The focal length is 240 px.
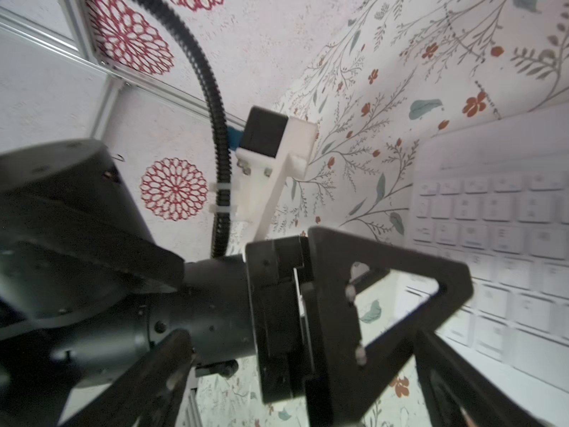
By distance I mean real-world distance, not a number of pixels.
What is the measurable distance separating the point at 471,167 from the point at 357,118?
15.8cm

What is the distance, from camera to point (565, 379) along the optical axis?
103mm

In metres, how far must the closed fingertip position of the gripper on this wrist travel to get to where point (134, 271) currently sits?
0.074

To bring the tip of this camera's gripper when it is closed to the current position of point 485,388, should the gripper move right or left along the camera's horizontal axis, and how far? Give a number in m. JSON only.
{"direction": "right", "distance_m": 0.048}

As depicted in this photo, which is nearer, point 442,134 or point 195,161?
point 442,134

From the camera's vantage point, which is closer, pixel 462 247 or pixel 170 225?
pixel 462 247

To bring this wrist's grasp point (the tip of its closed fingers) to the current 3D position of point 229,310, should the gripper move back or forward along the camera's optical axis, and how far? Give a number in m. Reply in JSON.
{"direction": "forward", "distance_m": 0.026}

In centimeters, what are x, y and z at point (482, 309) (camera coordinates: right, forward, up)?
(12.1, 13.7, -5.4)

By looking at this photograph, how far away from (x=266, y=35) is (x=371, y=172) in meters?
0.388

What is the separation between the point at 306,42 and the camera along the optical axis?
1.540 ft

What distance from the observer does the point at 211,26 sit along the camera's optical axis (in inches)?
19.03

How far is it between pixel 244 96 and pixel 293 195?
404mm

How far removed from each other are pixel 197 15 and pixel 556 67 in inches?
21.47

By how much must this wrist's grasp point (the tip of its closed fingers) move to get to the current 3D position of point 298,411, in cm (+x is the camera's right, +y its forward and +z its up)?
(0.9, 17.3, -15.6)

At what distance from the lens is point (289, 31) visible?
17.87 inches

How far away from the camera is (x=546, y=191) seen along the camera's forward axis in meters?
0.122

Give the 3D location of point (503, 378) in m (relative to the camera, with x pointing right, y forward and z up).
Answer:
(0.120, 0.123, -0.084)

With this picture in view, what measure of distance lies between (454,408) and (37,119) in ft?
2.783

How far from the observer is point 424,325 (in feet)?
0.312

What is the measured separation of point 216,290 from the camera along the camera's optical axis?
0.124m

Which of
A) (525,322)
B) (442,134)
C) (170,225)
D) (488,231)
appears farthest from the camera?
(170,225)

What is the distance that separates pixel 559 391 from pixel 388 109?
23.0 cm

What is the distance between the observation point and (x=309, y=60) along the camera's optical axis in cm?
47.2

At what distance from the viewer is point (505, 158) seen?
0.466 feet

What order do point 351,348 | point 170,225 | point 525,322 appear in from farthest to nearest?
point 170,225, point 525,322, point 351,348

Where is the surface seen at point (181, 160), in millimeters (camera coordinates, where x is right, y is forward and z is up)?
(-295, 714, 144)
